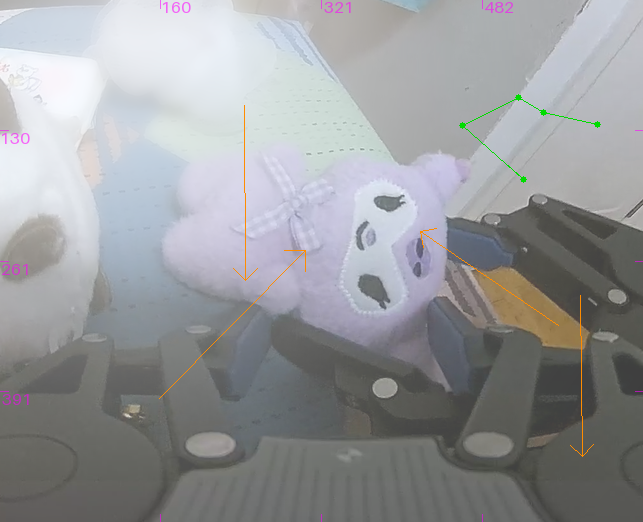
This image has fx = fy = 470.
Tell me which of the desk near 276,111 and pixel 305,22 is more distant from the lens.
pixel 305,22
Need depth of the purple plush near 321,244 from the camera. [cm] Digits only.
15.4
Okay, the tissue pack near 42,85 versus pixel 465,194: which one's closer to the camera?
tissue pack near 42,85
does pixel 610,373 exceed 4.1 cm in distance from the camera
Yes
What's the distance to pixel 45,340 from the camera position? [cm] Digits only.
11.3
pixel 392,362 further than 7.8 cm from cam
Yes
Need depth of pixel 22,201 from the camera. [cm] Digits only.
9.5
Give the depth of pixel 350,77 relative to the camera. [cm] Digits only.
93.6
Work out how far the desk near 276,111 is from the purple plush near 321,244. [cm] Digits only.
11.5
